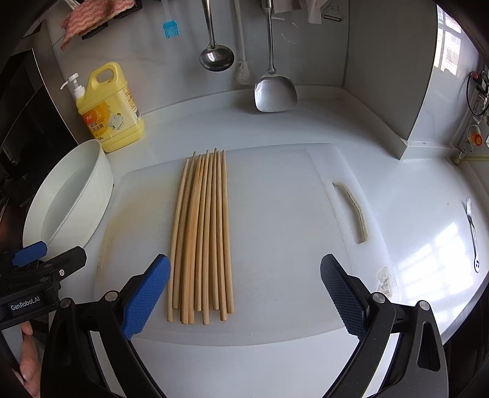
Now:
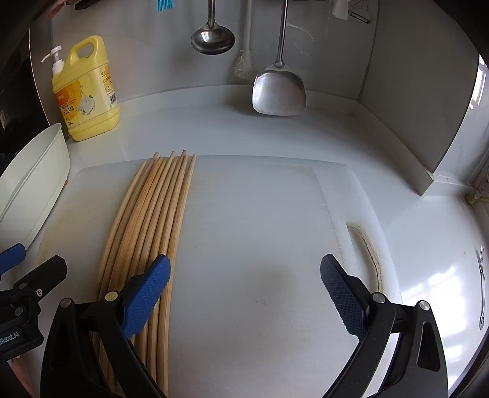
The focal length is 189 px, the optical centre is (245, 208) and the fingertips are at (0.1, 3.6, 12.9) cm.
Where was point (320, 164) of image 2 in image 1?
[313, 146]
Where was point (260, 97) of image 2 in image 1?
[261, 99]
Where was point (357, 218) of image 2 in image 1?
[341, 179]
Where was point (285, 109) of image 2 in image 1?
[282, 105]
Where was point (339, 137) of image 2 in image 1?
[327, 122]
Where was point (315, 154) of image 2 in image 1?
[309, 138]
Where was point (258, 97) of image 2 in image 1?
[260, 99]
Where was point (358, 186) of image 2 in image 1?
[341, 158]
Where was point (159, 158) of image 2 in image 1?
[198, 156]
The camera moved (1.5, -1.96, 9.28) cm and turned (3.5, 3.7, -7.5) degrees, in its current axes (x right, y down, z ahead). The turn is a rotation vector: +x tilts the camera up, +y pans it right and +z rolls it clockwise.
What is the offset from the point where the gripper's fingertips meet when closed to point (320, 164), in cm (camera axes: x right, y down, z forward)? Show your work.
Match in image 1: (313, 146)
Lens distortion: too large to triangulate
Depth ≈ 20.9 cm
Right of the camera ≈ 9.0 cm
Down from the camera ≈ -5.2 cm
From the fingertips = (right, down, depth) - fingertips = (9.0, -5.2, 20.9) - (0.1, 3.6, 12.9) = (8.9, -8.8, 8.0) cm
Between the fingers? no
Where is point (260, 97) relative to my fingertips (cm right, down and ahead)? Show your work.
Match in image 1: (261, 99)
Lens distortion: too large to triangulate
Depth ≈ 27.3 cm
Right of the camera ≈ 2.5 cm
Down from the camera ≈ -18.3 cm
From the fingertips = (right, down, depth) - fingertips = (2.5, -18.3, 27.3) - (0.1, 3.6, 12.9) = (2.4, -21.9, 14.4) cm
Between the fingers? no
